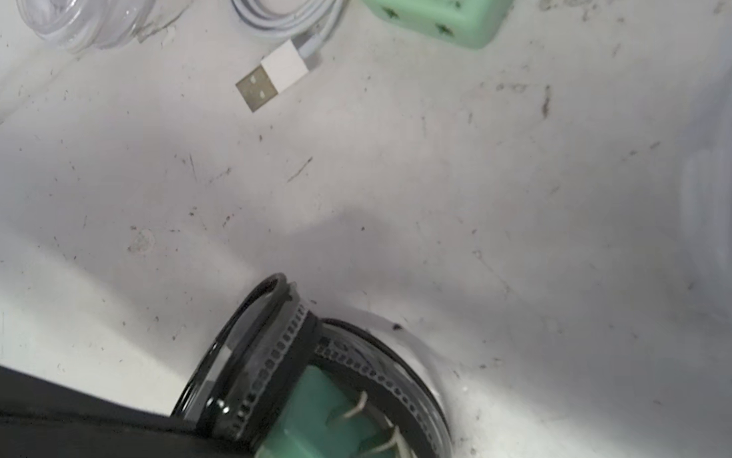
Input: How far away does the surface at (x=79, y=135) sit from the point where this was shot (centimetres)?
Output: Approx. 22 cm.
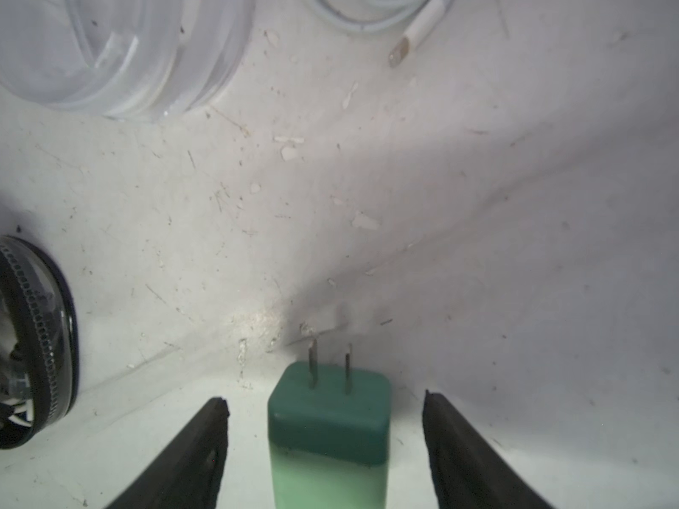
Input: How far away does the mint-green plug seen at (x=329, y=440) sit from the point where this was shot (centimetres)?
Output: Approx. 9 cm.
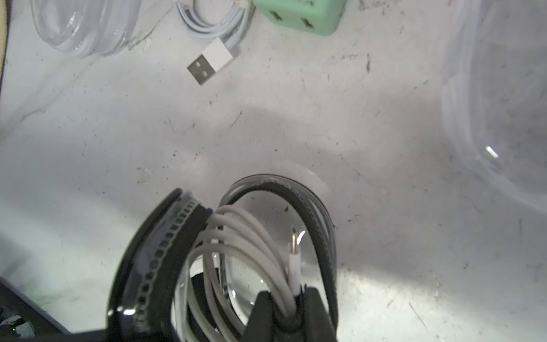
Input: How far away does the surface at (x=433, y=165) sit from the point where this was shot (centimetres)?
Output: Approx. 11 cm.
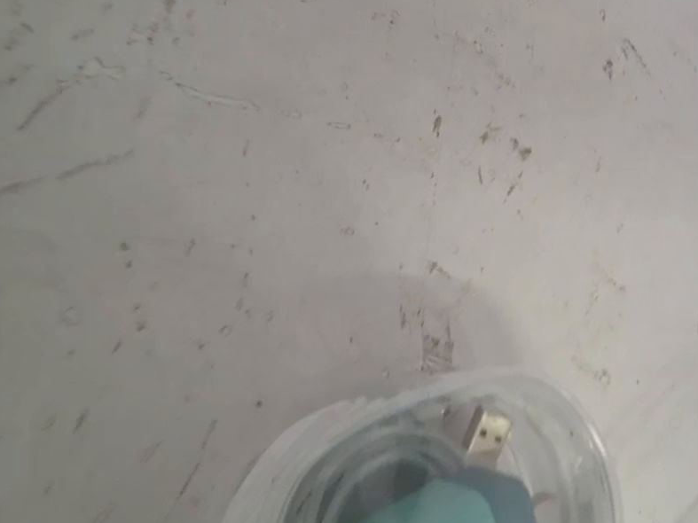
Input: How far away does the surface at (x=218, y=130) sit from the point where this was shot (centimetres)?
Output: Approx. 16 cm.
